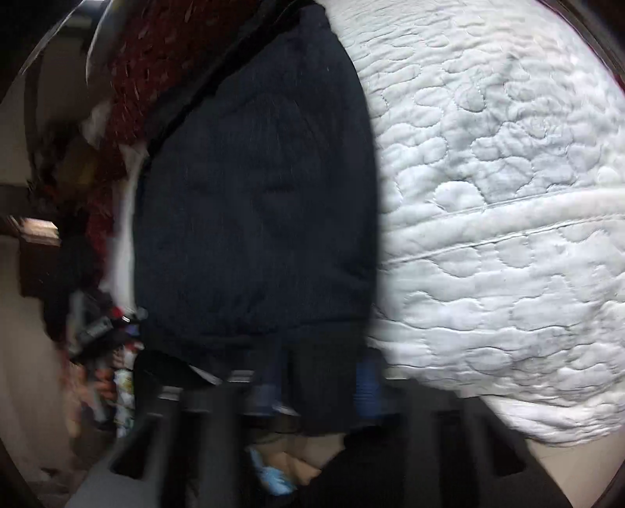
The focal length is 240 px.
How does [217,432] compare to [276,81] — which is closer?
[217,432]

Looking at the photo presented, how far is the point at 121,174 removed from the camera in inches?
26.29

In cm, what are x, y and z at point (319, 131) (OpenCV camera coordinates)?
(0.2, -8.7, 14.0)

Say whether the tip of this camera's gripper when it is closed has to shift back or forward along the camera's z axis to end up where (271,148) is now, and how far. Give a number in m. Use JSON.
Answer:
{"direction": "forward", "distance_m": 0.034}

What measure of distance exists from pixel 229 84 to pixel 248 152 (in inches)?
4.32

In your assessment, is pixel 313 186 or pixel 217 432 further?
pixel 313 186

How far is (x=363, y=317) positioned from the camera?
135mm

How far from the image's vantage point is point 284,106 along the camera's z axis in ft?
0.50

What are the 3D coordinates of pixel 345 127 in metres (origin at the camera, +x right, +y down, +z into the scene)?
(0.018, -0.084, 0.130)

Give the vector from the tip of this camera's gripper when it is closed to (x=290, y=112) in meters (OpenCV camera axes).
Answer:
(-0.020, -0.149, 0.022)

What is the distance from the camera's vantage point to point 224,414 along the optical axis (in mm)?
60

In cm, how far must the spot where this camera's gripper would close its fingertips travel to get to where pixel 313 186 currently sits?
8.8

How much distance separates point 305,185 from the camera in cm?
15.0

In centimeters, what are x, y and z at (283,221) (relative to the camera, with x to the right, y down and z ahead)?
(-2.2, -2.9, 15.9)

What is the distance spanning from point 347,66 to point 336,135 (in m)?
0.06

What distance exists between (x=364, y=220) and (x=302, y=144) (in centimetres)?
7.0

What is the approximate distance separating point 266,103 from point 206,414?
207 mm

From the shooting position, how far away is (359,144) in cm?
12.7

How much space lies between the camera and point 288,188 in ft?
0.52

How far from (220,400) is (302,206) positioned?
0.12 meters

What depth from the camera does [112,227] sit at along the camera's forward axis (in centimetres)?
71.2

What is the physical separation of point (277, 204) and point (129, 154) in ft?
2.86

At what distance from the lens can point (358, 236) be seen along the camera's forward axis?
0.13 m
